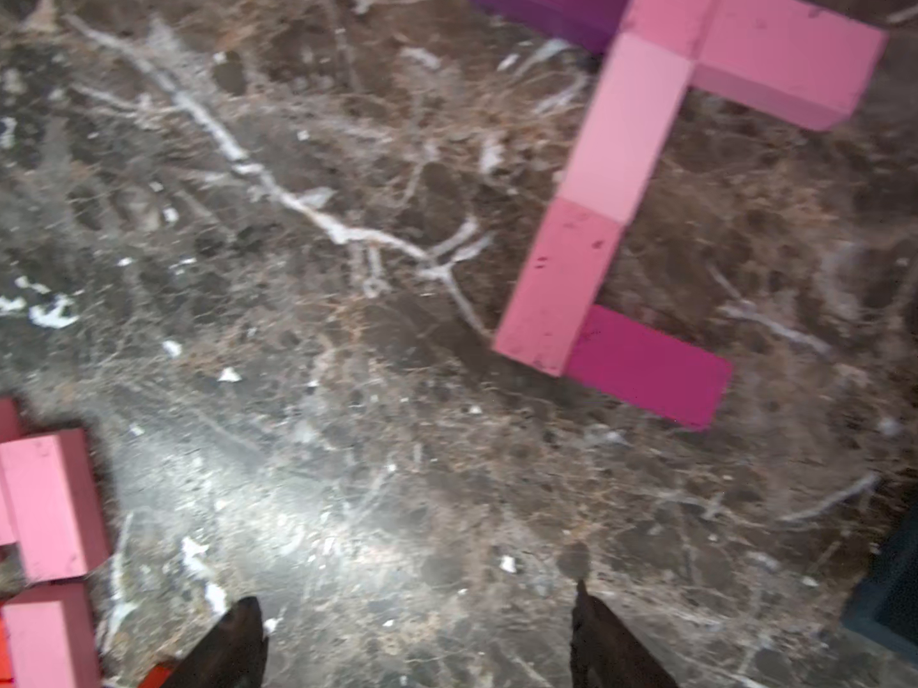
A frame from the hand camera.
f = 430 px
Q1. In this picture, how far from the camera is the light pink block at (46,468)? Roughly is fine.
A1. 0.19 meters

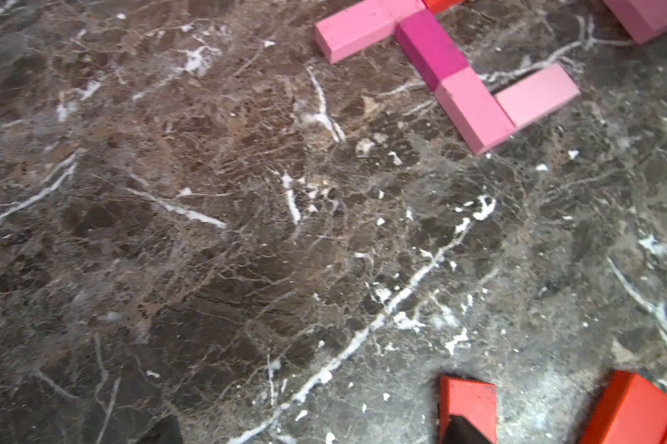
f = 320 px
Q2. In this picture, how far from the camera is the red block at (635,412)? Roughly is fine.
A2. 0.20 meters

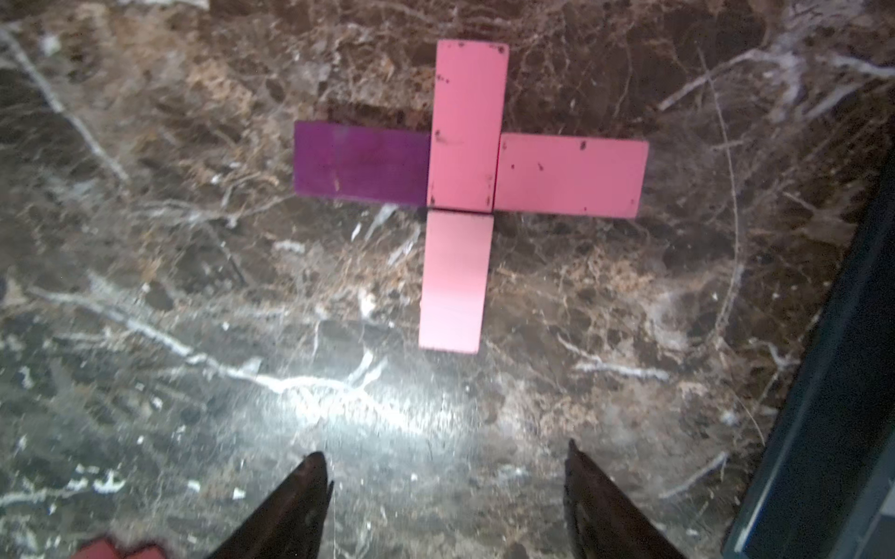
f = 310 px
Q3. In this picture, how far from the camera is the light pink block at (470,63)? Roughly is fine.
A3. 0.13 meters

